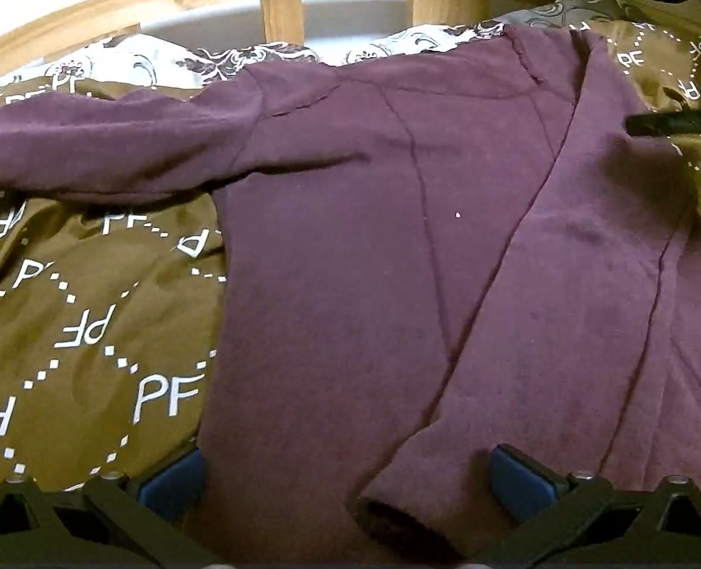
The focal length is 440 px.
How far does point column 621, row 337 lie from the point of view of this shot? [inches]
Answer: 7.4 inches
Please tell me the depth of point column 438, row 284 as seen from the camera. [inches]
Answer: 8.9 inches
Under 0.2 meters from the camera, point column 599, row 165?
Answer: No
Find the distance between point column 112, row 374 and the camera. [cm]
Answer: 18.6 centimeters
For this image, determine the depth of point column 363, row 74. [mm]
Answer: 374 millimeters
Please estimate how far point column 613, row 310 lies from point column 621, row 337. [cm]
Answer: 2.1 centimeters
